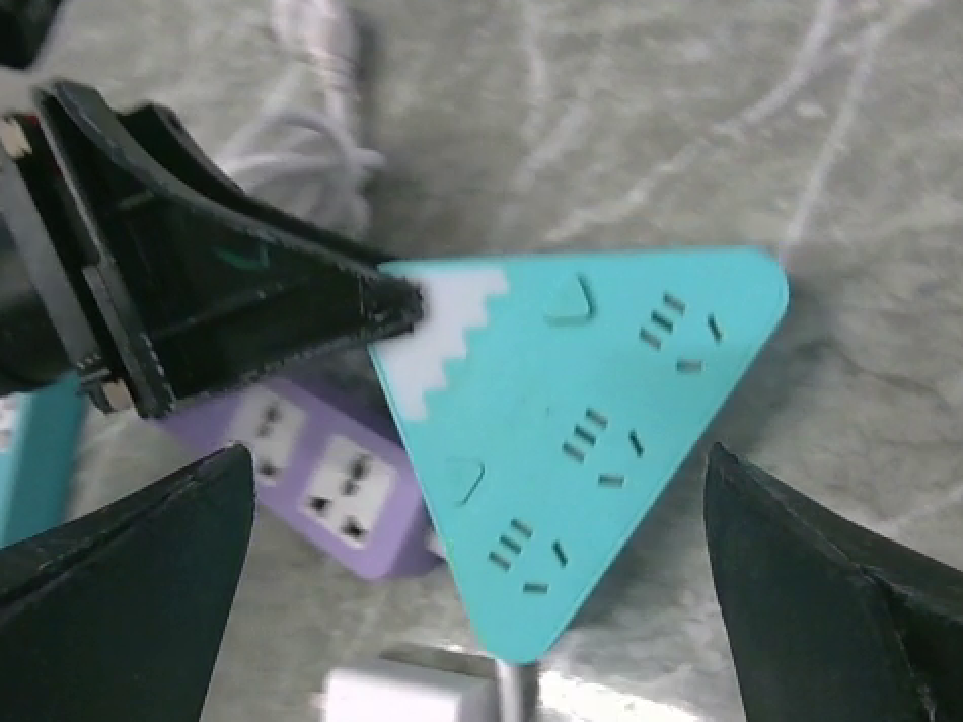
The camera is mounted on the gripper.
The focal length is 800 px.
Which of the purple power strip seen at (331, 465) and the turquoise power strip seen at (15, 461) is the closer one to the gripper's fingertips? purple power strip
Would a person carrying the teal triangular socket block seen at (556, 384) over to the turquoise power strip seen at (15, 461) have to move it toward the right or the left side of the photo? left
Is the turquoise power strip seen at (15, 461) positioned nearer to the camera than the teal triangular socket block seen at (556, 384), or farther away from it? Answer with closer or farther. farther
